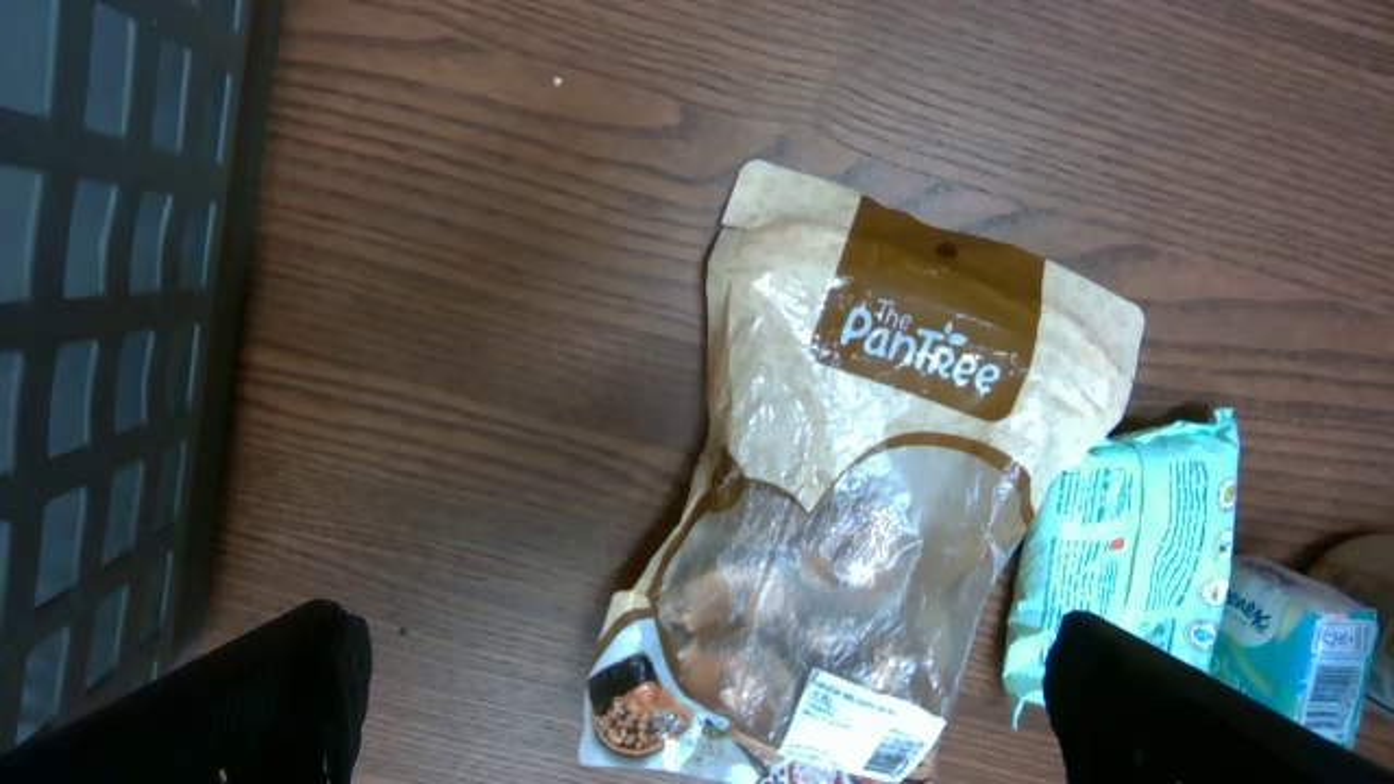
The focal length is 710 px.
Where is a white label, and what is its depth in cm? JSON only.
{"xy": [863, 732], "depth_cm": 24.8}
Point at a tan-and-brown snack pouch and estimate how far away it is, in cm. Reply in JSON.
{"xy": [922, 358], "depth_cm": 23.2}
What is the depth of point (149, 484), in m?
0.201
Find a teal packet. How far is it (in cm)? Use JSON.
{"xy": [1129, 536], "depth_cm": 25.4}
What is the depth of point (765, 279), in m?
0.236
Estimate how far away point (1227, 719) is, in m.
0.065
